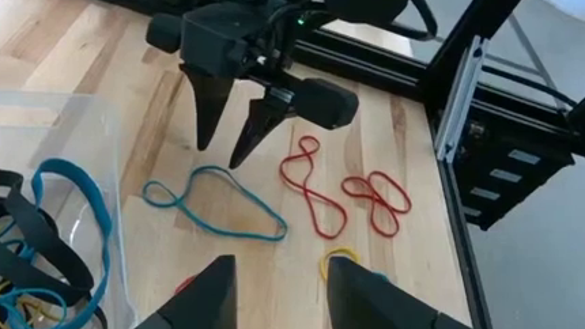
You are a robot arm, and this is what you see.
- What's the as-the-crow-flies distance from the spot at pixel (512, 234) to the spot at pixel (452, 112)? Use inches. Leave out the unit.
= 58.1
- Which is farther out, the spot at pixel (68, 173) or the spot at pixel (501, 112)?
= spot at pixel (501, 112)
- Is the distance from the camera to the spot at pixel (452, 112) greater than the distance to the spot at pixel (3, 40)?
= yes
- What's the depth to the spot at pixel (132, 108)? Use inches. Leave out the unit.
= 16.9
- What's the as-the-crow-flies distance from the spot at pixel (3, 40) to the spot at pixel (463, 99)? Use inches. Leave out the unit.
= 20.3
- From where the camera is, is the spot at pixel (512, 234) the more distant one compared to the spot at pixel (463, 99)?
= yes
